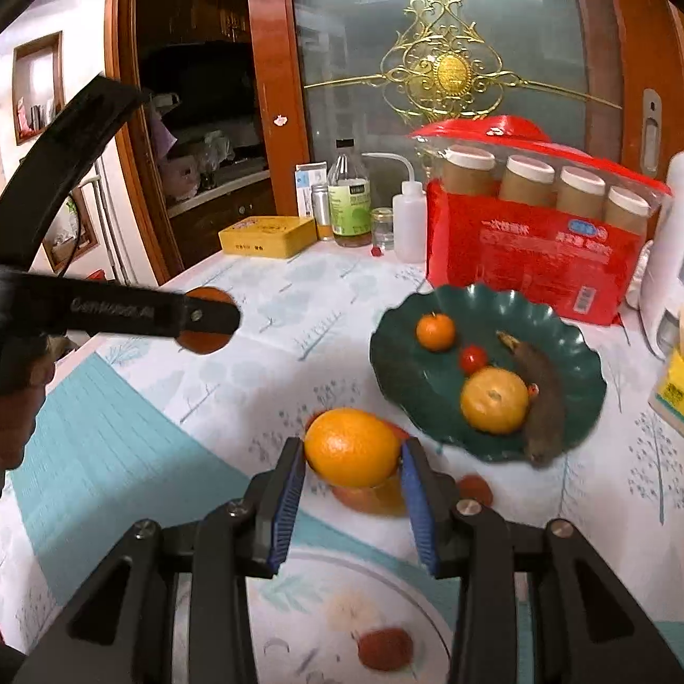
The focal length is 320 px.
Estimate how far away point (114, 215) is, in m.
1.050
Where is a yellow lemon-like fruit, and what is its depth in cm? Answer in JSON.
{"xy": [354, 450], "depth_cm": 10.9}
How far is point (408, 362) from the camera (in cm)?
31.5
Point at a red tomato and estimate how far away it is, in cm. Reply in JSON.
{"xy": [474, 359], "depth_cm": 27.9}
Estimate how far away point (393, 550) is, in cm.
18.9
